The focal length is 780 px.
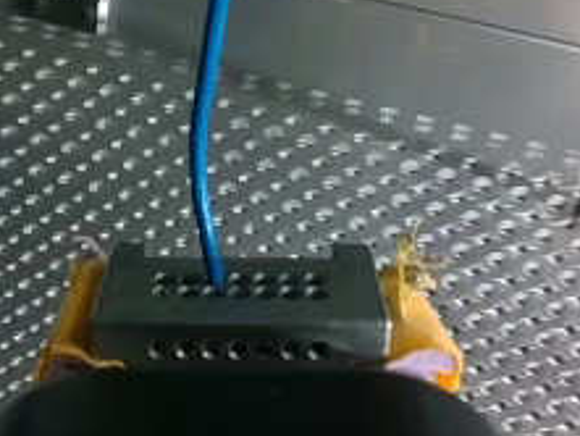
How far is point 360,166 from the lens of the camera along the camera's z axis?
45.3 cm

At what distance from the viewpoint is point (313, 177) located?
1.505 ft

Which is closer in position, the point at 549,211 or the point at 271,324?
the point at 271,324

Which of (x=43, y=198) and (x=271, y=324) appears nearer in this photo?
(x=271, y=324)

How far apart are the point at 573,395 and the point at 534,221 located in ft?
0.367

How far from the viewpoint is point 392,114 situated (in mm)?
441

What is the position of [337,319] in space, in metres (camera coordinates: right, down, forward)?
(0.007, 0.014, 0.111)

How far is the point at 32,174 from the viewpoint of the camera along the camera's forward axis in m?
0.485

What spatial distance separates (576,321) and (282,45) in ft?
0.755

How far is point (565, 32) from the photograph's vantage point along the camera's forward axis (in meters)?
0.416

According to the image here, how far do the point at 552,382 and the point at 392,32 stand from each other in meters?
0.226

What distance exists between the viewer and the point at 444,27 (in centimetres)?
42.3

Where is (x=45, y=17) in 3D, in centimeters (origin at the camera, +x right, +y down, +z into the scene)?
(-14.0, -11.5, 44.6)

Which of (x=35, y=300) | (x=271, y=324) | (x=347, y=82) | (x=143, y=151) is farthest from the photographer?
(x=35, y=300)

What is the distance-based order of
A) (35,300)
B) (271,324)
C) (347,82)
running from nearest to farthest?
(271,324), (347,82), (35,300)

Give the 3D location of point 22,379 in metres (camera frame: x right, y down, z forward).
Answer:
(-0.187, 0.113, 0.535)

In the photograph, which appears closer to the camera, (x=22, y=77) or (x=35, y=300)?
(x=22, y=77)

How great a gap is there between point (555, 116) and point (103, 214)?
26.8 centimetres

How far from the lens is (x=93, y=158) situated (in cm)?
47.5

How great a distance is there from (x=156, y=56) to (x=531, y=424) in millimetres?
314

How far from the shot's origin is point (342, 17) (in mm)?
428

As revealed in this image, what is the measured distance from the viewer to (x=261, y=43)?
439 mm
